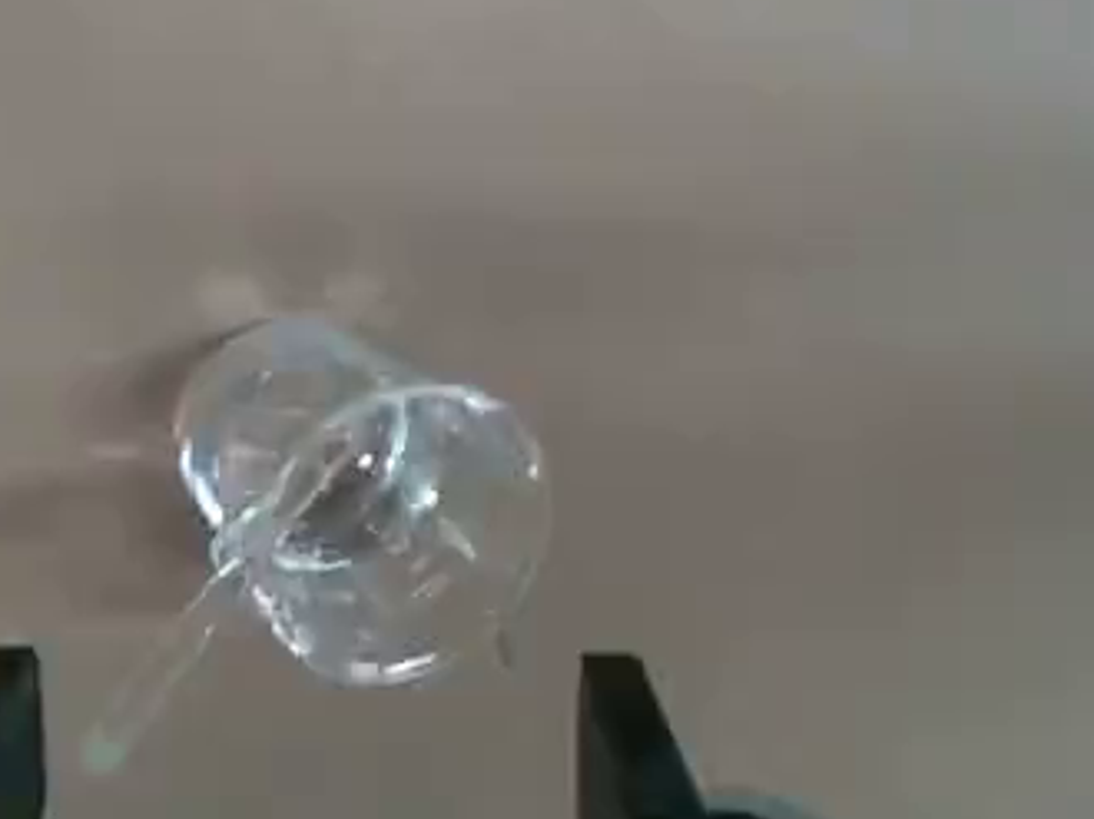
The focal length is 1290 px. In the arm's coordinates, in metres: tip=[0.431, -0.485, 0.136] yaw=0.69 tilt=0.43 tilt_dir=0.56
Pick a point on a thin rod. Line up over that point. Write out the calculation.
Thin rod: at (207, 615)
Going straight down, the gripper lands at: (94, 415)
Gap right in the image ≈ 0.025 m
Gap up in the image ≈ -0.052 m
Image right, in the arm's axes = (cos(yaw), sin(yaw)) = (cos(0.69), sin(0.69)) = (0.771, 0.637)
Image up, in the arm's axes = (-sin(yaw), cos(yaw)) = (-0.637, 0.771)
Move = gap right × image right + gap up × image up = 0.025 × (0.771, 0.637) + (-0.052) × (-0.637, 0.771) = (0.052, -0.024) m
New position = tip + move = (0.431, -0.485) + (0.052, -0.024) = (0.483, -0.509) m
Distance to move = √(0.052² + (-0.024)²) = 0.057 m
Lined up to begin with (within 0.02 m)? 0.057 ≥ 0.02, so no
